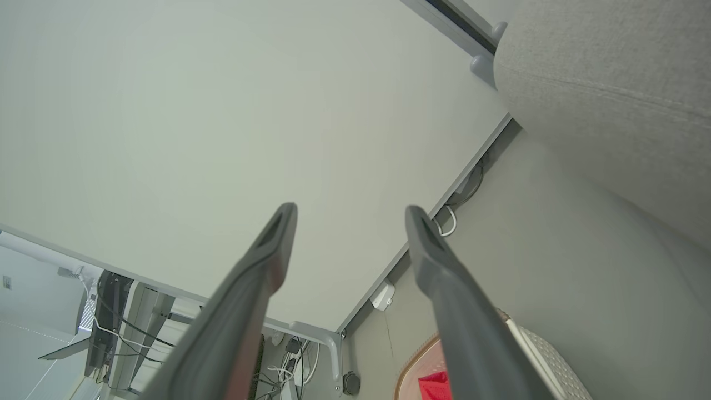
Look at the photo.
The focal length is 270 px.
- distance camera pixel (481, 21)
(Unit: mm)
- Approx. 572 millimeters
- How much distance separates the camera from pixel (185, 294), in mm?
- Approx. 812 millimeters
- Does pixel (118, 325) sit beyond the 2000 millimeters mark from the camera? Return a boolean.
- False
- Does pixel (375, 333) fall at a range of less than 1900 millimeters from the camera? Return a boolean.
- True
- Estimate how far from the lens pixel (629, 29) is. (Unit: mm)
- Approx. 185 millimeters
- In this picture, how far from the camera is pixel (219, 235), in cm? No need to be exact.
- Approx. 74 centimeters
